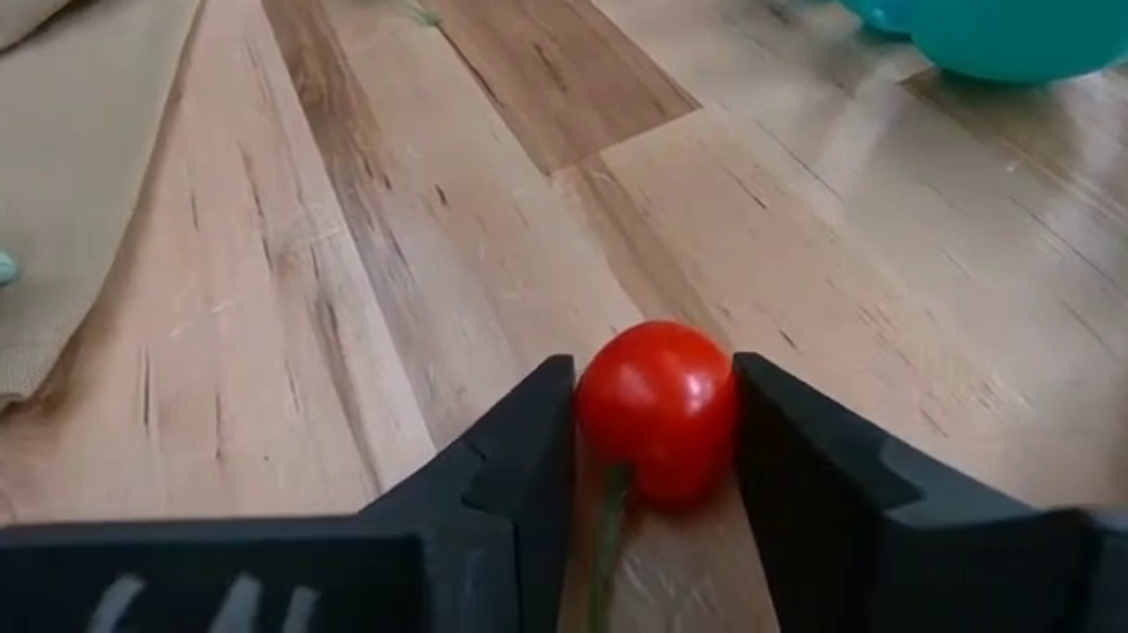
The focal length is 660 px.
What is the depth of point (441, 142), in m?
0.162
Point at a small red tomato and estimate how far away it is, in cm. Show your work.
Location: (655, 401)
Endpoints: (604, 347), (727, 470)
Size in pixels = sqrt((727 - 604)^2 + (470 - 347)^2) = 174 px
True size: about 2.6 cm
Distance from the camera = focal length * true size / size in pixels = 660 * 2.6 / 174 = 9.9 cm
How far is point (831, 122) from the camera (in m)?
0.154
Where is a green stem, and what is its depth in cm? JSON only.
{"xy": [619, 472], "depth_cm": 9.7}
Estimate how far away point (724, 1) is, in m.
0.189
